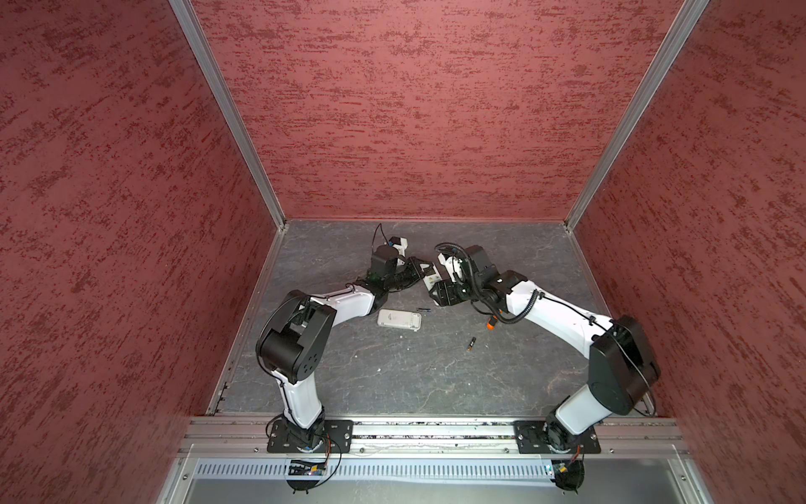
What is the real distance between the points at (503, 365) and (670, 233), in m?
0.567
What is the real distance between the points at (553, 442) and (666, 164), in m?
0.774
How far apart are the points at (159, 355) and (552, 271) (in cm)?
115.0
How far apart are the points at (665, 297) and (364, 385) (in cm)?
84.4
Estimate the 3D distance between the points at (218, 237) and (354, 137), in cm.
51.0
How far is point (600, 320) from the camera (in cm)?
48.9
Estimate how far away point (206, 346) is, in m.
0.824
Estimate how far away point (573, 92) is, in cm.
88.2
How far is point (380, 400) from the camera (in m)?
0.811
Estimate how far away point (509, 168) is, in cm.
107.3
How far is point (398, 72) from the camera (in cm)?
83.1
